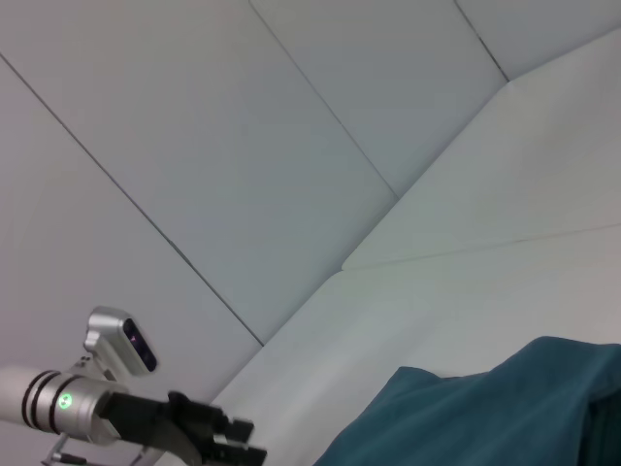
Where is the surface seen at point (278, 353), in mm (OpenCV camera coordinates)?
(-57, 183, 911)

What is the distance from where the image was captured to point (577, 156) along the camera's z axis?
0.738 m

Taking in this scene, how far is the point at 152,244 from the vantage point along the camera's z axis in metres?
0.938

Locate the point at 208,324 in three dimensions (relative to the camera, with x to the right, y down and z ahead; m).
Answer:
(-0.177, 0.146, 0.964)

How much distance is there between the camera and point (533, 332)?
1.653 feet

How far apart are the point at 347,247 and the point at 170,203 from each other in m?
0.337

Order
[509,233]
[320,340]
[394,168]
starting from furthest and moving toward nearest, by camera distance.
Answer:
[394,168] → [320,340] → [509,233]

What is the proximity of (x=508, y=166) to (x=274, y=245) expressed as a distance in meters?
0.410

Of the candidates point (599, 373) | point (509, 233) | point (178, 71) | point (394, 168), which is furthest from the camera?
point (394, 168)

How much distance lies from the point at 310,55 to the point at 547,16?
47.1cm

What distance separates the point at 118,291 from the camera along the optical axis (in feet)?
2.977

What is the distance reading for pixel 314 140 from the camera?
3.593 ft

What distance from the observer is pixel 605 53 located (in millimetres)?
1001

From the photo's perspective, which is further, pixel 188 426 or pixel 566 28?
pixel 566 28

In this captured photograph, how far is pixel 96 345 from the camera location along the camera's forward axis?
566mm

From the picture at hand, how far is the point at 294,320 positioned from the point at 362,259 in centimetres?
15.5

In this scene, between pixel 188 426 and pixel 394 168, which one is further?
pixel 394 168

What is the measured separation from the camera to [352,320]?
80.8 centimetres

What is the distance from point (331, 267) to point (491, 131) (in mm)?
390

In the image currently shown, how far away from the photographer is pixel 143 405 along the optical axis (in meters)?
0.520

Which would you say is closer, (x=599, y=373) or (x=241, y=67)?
(x=599, y=373)

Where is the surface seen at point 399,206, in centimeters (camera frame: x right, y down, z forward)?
(15.8, -5.6, 111.5)

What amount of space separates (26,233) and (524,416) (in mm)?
728
